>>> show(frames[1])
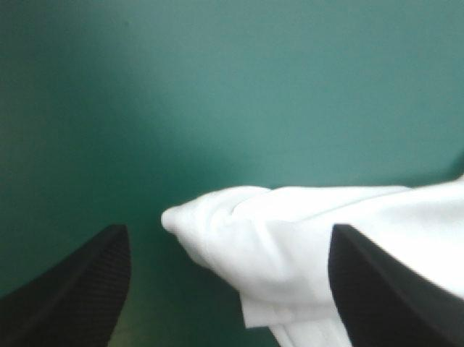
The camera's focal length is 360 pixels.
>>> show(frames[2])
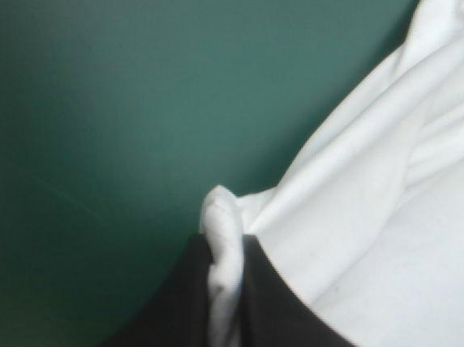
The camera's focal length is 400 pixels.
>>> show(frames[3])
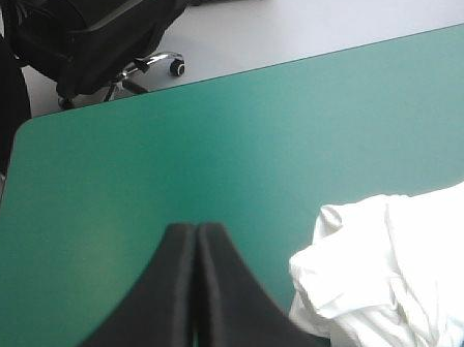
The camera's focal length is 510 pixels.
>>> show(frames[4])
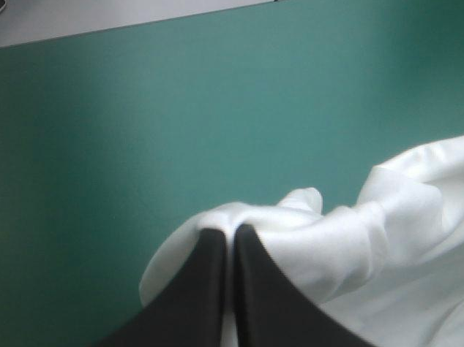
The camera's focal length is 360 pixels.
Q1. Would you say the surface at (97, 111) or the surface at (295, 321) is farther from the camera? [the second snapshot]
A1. The surface at (97, 111)

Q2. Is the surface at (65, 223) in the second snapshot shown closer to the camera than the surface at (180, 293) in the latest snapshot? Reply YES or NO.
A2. NO

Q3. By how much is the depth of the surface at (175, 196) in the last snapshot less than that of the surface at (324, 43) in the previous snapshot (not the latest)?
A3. 140.3 centimetres

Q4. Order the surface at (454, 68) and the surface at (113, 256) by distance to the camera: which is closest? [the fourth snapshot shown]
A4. The surface at (113, 256)

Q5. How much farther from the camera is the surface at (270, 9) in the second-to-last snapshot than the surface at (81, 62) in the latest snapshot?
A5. 151.0 centimetres

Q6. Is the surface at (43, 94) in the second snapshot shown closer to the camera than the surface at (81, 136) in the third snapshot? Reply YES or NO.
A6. YES

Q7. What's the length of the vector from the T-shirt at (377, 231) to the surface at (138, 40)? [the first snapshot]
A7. Approximately 15.0 centimetres

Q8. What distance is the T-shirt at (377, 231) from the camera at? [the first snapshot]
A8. Approximately 17.2 centimetres

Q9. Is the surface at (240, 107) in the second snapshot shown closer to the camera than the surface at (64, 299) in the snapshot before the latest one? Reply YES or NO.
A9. YES

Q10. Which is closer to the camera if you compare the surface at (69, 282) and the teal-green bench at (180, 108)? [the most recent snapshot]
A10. The surface at (69, 282)

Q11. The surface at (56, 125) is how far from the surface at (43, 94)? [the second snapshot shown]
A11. Approximately 2.6 centimetres

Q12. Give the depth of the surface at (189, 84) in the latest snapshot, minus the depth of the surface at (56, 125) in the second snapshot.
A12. 21.9 centimetres

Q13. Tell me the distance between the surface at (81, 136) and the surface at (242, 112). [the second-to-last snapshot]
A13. Approximately 23.3 centimetres

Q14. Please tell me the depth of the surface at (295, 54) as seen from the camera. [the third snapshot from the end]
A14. Approximately 33.4 centimetres

